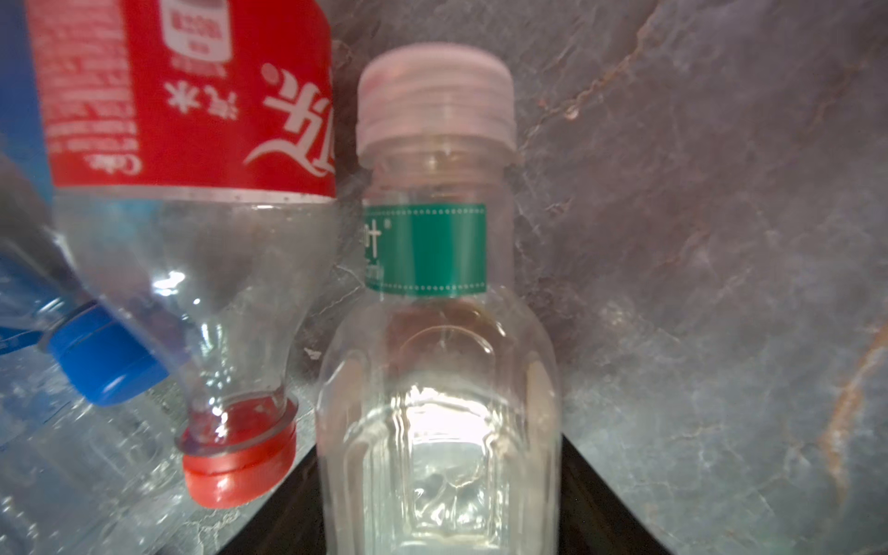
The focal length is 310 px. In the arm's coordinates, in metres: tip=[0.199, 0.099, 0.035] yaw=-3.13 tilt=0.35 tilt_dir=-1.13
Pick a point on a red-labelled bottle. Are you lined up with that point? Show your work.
Red-labelled bottle: pixel (186, 107)
Where the gripper would land: (451, 398)
Gap right in the picture ≈ -0.046 m
Gap up in the picture ≈ 0.085 m
Picture right, in the arm's axes = (cos(yaw), sin(yaw)) = (cos(-3.13), sin(-3.13)) = (-1.000, -0.012)
Picture up, in the arm's axes = (-sin(yaw), cos(yaw)) = (0.012, -1.000)
Move = gap right × picture right + gap up × picture up = -0.046 × (-1.000, -0.012) + 0.085 × (0.012, -1.000) = (0.047, -0.084) m
New position = tip + move = (0.199, 0.099) + (0.047, -0.084) = (0.246, 0.015) m
Distance to move = √(0.047² + (-0.084)²) = 0.096 m
Lined up (within 0.02 m)? 0.096 ≥ 0.02, so no
